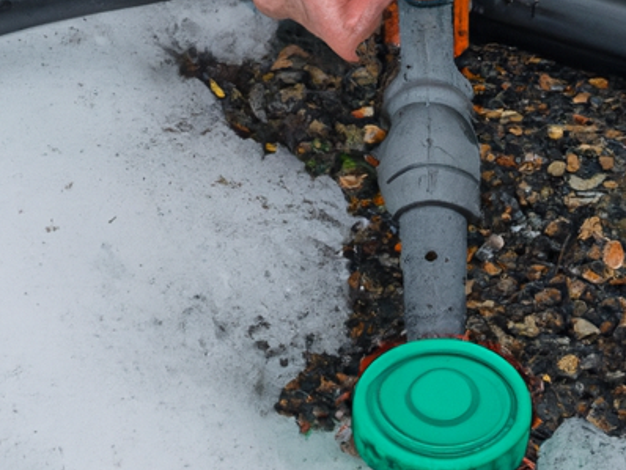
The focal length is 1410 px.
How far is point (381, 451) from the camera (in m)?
0.898
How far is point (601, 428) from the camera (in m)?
0.994
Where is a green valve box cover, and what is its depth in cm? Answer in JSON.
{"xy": [442, 417], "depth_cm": 90.3}
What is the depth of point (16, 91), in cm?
114.1
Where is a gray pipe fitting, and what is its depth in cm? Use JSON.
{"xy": [431, 172], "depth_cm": 97.6}
